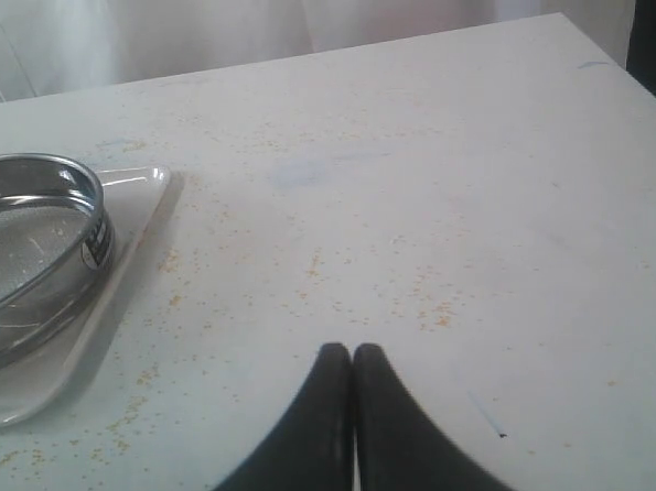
To slide the sieve away from the centre of the photo, which side of it should you push on, left or right?
right

Should a hand pushing the sieve toward the gripper rest on its right side, camera's view?
no

